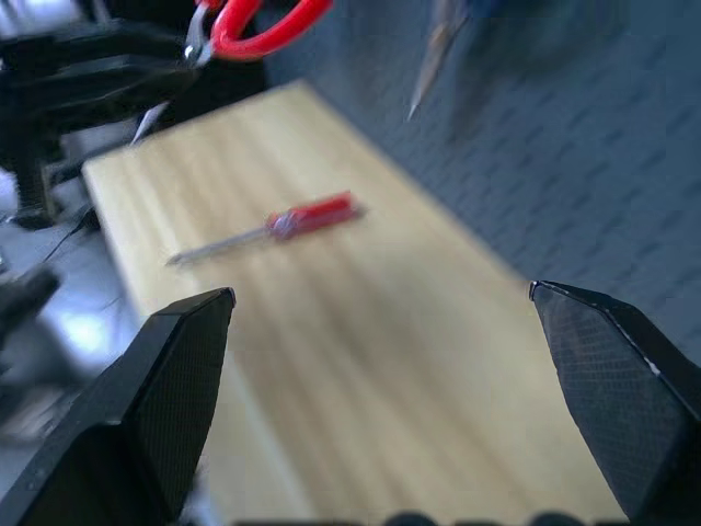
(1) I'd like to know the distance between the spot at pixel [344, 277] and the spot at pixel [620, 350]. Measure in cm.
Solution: 31.0 centimeters
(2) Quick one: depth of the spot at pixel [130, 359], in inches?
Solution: 2.7 inches
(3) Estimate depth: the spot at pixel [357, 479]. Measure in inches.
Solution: 11.0 inches
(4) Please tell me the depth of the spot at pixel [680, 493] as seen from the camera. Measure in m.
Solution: 0.063 meters
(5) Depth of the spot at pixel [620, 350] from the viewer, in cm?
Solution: 7.2 centimeters
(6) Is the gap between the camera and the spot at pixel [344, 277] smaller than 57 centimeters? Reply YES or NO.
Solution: YES
